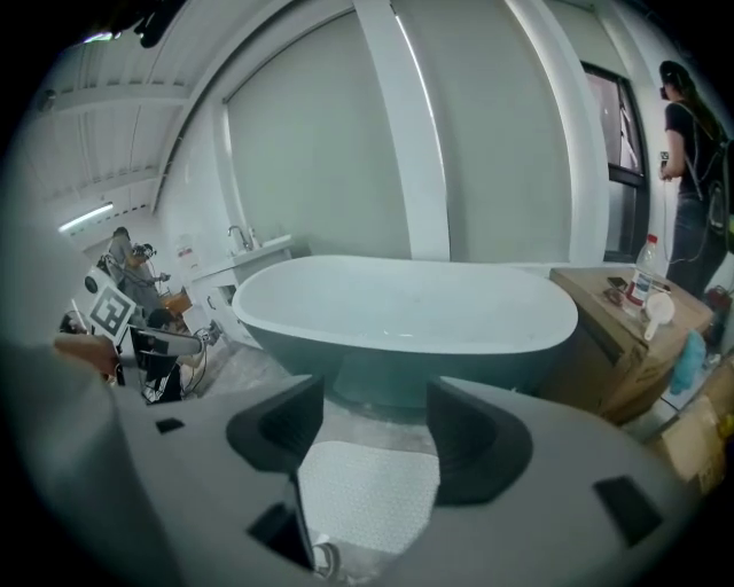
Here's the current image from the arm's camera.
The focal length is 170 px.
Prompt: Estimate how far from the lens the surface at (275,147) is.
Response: 101.2 centimetres

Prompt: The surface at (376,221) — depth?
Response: 105.0 centimetres

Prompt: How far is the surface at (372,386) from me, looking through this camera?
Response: 47.4 centimetres

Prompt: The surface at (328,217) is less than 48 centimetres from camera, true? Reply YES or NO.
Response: NO

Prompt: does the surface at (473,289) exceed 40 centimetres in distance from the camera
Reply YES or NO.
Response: YES

